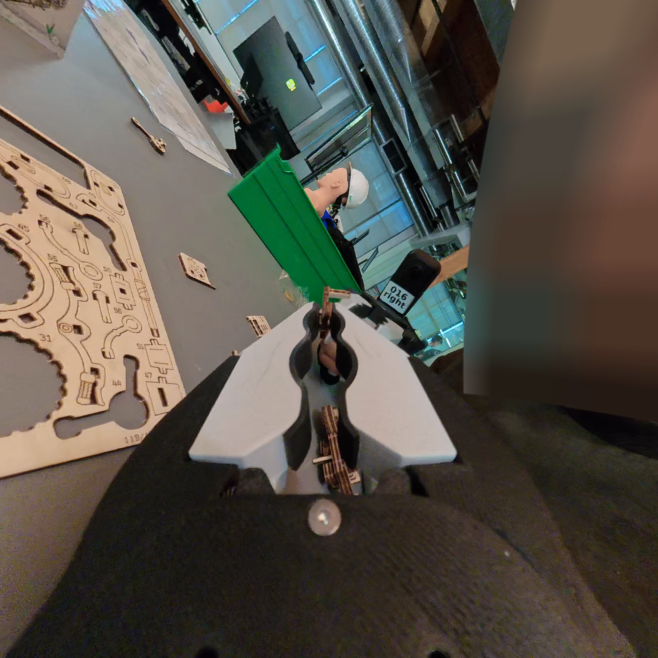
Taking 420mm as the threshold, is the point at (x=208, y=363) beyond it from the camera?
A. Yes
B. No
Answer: B
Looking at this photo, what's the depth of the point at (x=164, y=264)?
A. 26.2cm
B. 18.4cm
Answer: B
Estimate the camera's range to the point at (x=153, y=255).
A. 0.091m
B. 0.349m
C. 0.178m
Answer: C
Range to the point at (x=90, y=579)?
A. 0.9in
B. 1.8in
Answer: B
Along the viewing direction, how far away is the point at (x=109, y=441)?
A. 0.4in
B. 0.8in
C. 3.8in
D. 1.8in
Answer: C
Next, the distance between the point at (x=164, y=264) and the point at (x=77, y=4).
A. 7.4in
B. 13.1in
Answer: A
